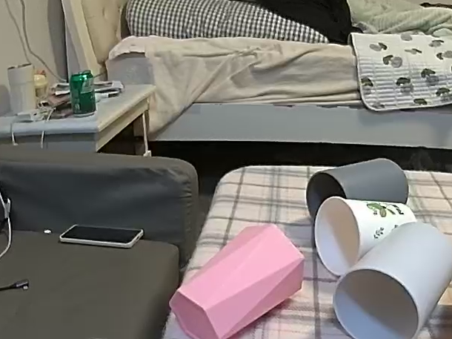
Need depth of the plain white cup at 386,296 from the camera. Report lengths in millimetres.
356 mm
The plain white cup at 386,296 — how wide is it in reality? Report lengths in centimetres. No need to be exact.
7 cm
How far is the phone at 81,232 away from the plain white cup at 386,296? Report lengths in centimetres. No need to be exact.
71 cm
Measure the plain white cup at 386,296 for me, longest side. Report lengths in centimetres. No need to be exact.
11 cm
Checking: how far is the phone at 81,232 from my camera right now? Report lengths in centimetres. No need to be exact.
86 cm
